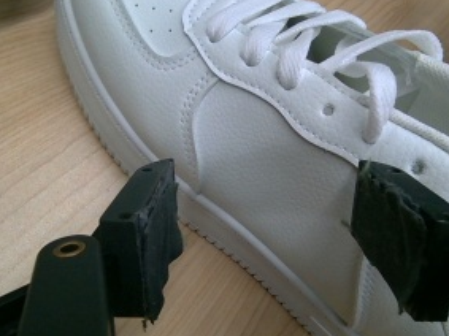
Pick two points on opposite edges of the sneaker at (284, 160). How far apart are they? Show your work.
True size ≈ 11.2 cm
Edge pixels: (212, 241), (400, 32)
Size in the image = √((400 − 212)² + (241 − 32)²) = 281 px
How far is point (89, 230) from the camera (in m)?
0.15
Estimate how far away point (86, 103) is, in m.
0.16
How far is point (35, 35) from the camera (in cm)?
17.0
